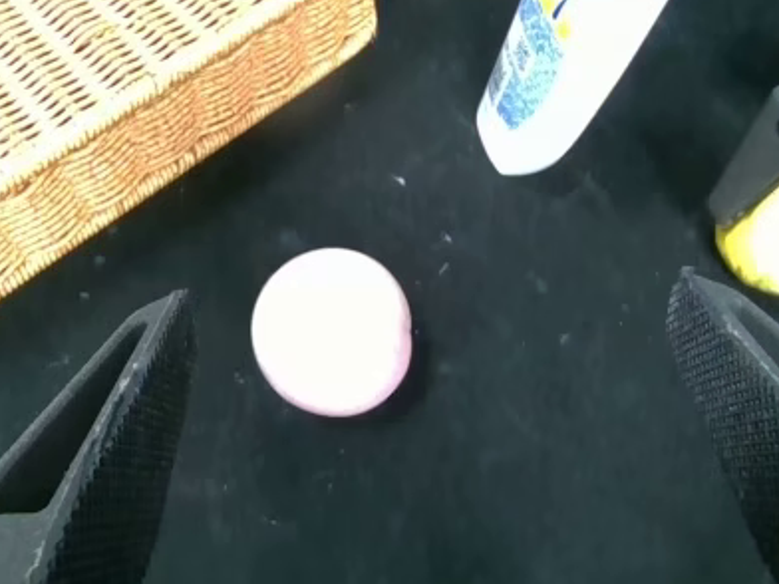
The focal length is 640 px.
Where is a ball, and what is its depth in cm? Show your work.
Pixel: (332, 328)
Endpoints: (331, 249), (331, 416)
Span in pixels = 416 - 249 = 167 px
Actual span ~ 6.7 cm
Distance from the camera = focal length * actual span / span in pixels = 640 * 6.7 / 167 = 25.7 cm
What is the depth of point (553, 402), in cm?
29.1
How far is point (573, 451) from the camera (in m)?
0.28
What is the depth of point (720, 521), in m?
0.28
